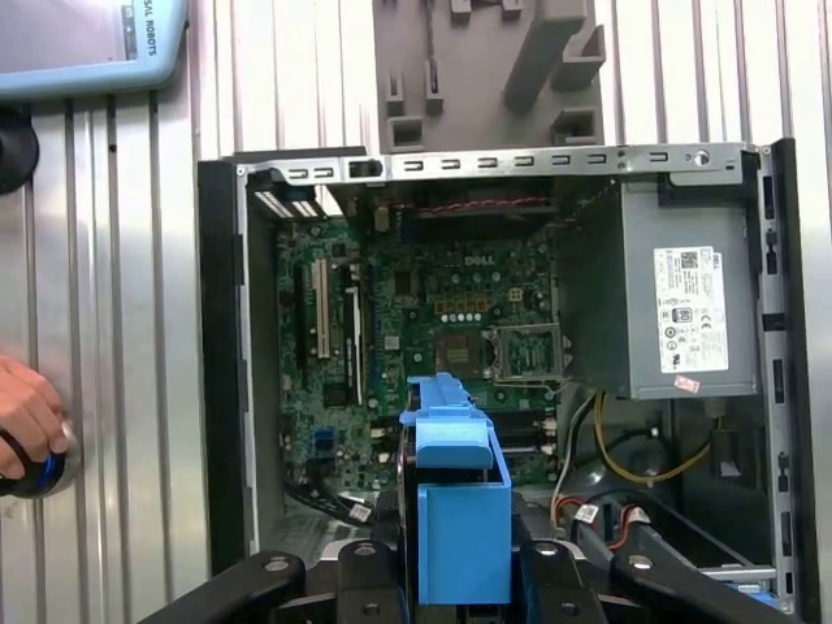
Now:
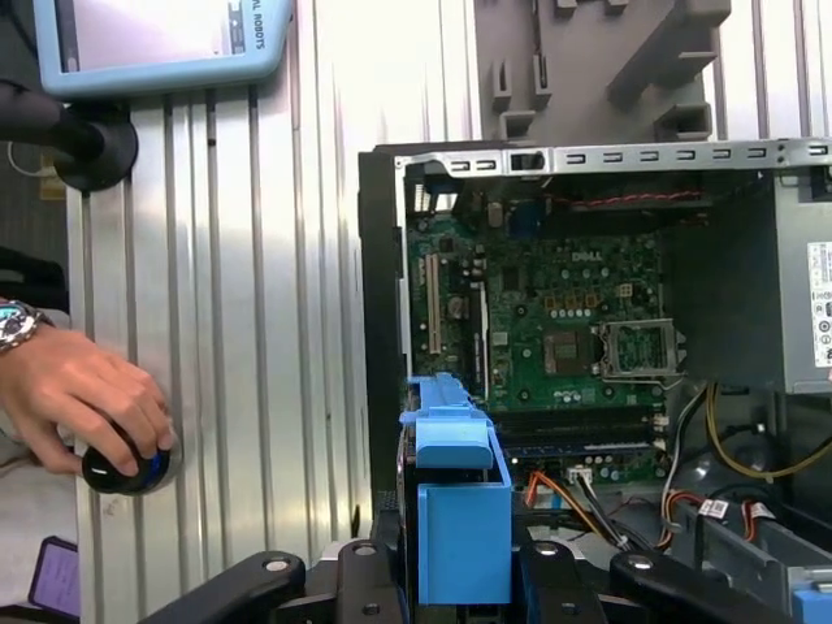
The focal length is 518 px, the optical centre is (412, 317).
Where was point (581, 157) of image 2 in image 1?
[419, 164]
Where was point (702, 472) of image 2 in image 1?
[597, 476]
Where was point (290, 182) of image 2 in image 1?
[189, 187]
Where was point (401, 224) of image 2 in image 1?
[243, 231]
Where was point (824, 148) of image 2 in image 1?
[664, 155]
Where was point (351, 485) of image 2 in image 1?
hidden
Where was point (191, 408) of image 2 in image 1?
[91, 412]
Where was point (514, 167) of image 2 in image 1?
[352, 174]
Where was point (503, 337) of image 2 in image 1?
[395, 341]
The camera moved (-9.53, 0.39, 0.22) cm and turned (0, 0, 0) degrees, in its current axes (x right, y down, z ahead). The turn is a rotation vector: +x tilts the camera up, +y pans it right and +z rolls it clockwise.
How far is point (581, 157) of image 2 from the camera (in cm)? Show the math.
Same point in image 1: (419, 164)
Lens distortion: small
Corrected for the turn = (419, 164) rotated by (0, 0, 0) degrees = (419, 164)
Shift in x = 419 - 581 = -162 px
Pixels from centre = 419 - 412 = 7 px
Depth = (focal length × move right - pixels from centre × move ahead) / shift = (518 × (-9.53) - 7 × 0.22) / (-162) = (-4936.54 - 1.54) / (-162) = -4938.08 / (-162) = 30.5 cm
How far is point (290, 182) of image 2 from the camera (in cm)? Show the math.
Same point in image 1: (189, 187)
Lens distortion: small
Corrected for the turn = (189, 187) rotated by (0, 0, 0) degrees = (189, 187)
Shift in x = 189 - 290 = -101 px
Pixels from centre = 189 - 412 = -223 px
Depth = (focal length × move right - pixels from centre × move ahead) / shift = (518 × (-9.53) - (-223) × 0.22) / (-101) = (-4936.54 - (-49.06)) / (-101) = -4887.48 / (-101) = 48.4 cm
